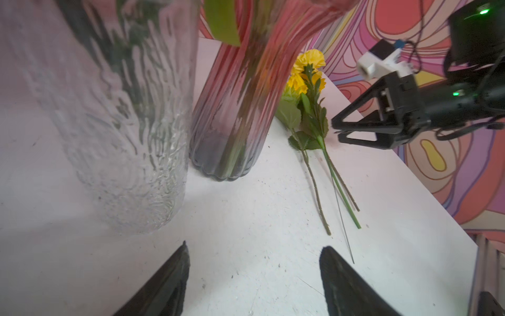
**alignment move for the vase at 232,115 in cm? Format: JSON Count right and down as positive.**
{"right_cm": -2.0, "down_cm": -4.3}

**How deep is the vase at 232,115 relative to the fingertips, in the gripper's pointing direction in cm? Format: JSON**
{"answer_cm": 10.6}

